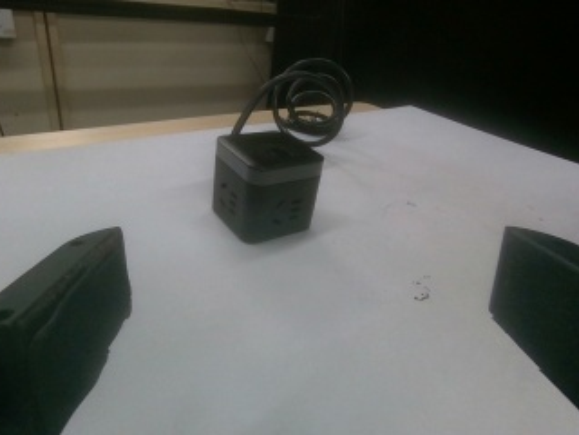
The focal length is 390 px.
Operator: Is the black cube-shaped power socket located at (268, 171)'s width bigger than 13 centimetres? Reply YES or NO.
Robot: NO
